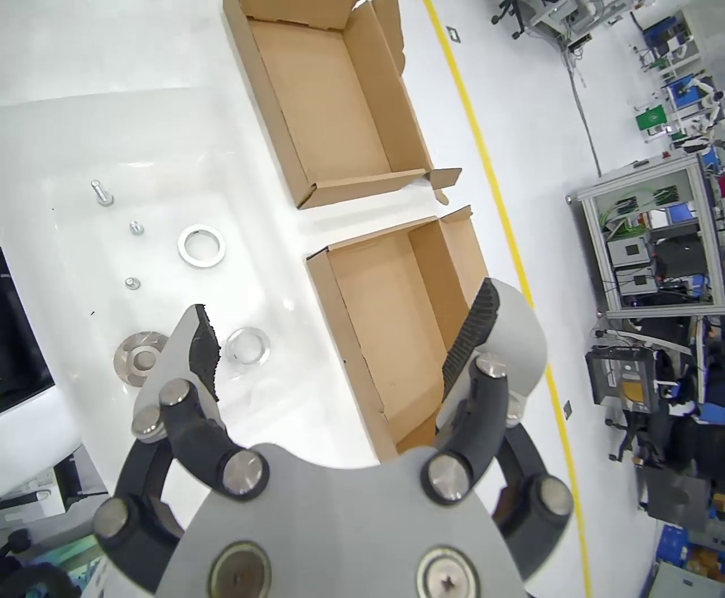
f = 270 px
Looking at this photo, would you say the surface at x=533, y=484 is nearer to the camera than the surface at x=636, y=258?
1: No
2: Yes
Answer: 2: Yes
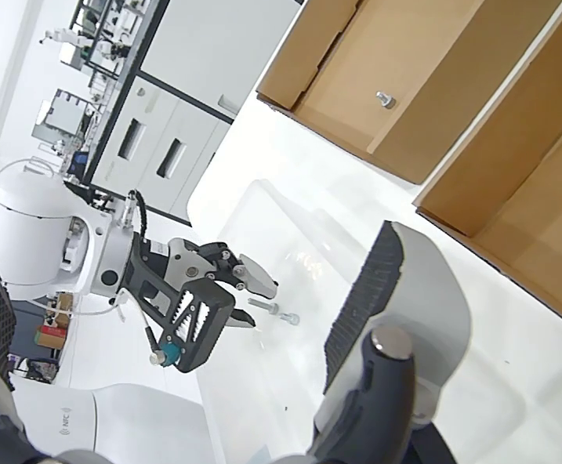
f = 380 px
Looking at this photo, would you say the surface at x=29, y=239 is nearer to the camera than the surface at x=299, y=205?
1: No
2: Yes
Answer: 2: Yes
